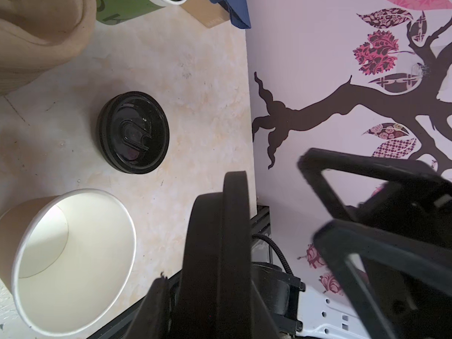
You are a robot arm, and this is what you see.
<question>Along the gripper's pointing direction, how far is the fingertip plane from the black lid, in cm?</question>
<answer>22.2 cm</answer>
<question>Fingertips: closer than 10 cm to the small lidless paper cup at <62, 242>?</question>
<answer>No</answer>
<question>does the gripper need to shift left to line up with the black lid</question>
<answer>Yes</answer>
